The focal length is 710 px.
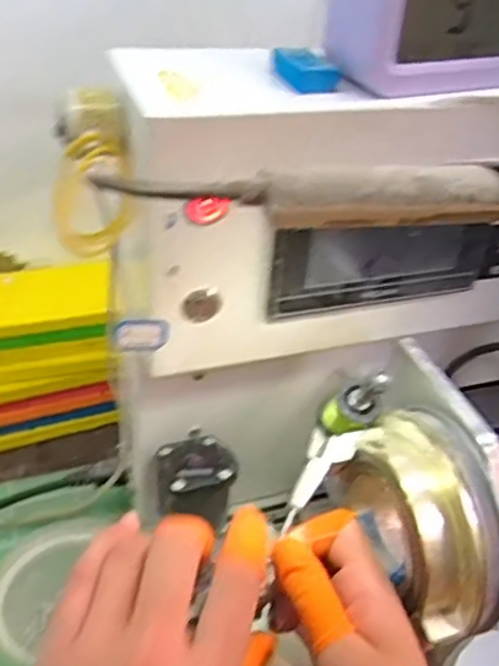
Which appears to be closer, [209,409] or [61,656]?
[61,656]

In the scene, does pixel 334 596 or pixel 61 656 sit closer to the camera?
pixel 61 656

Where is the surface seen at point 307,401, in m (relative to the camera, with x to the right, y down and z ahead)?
(0.041, 0.049, 0.507)

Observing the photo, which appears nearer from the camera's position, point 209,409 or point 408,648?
point 408,648

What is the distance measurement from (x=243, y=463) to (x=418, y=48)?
0.304 meters

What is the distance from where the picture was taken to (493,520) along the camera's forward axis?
34.0 centimetres

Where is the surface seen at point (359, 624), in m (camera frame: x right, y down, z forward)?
(0.053, 0.139, 0.343)

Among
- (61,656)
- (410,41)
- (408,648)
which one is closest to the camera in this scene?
(61,656)

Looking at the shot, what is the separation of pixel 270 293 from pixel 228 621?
17.0 cm

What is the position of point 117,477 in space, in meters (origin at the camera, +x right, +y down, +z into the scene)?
(-0.097, 0.106, 0.528)

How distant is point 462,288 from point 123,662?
0.286 meters

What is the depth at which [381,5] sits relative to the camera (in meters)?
0.325

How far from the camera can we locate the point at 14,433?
0.603 metres

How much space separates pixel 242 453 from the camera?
0.520 meters

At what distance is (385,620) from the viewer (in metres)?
0.345

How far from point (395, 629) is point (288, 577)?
0.056 m

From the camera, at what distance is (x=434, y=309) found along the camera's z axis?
444 millimetres

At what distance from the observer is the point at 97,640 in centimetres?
29.9

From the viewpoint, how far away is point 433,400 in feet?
1.282

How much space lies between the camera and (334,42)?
13.77 inches

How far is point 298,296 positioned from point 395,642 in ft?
0.593

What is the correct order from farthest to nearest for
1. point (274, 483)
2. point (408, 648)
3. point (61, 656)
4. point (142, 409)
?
point (274, 483)
point (142, 409)
point (408, 648)
point (61, 656)
